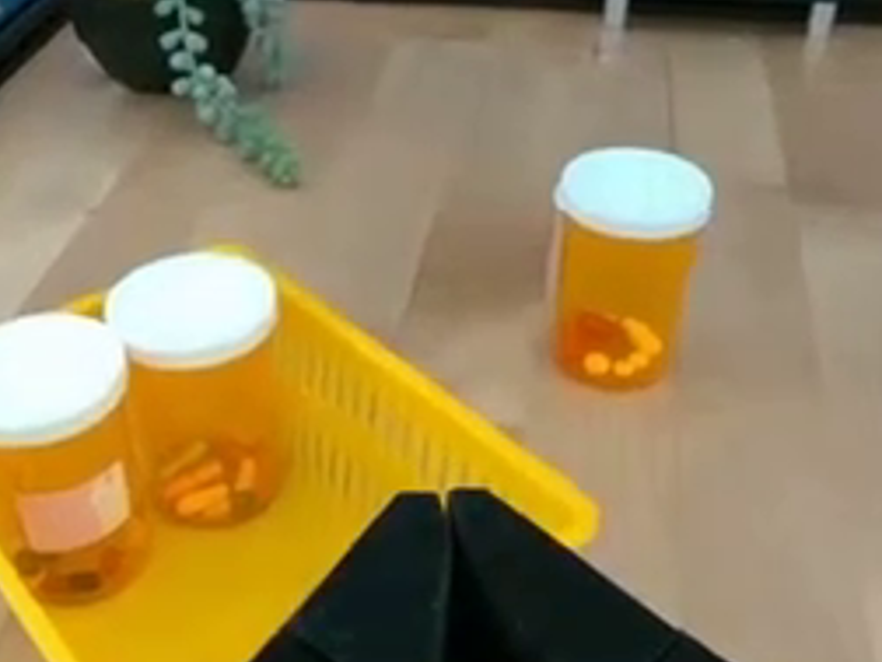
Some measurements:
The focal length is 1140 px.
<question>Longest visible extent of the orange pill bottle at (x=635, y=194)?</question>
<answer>0.076 metres</answer>
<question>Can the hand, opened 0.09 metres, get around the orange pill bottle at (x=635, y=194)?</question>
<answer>yes</answer>
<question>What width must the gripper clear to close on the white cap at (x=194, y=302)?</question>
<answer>0.044 metres</answer>
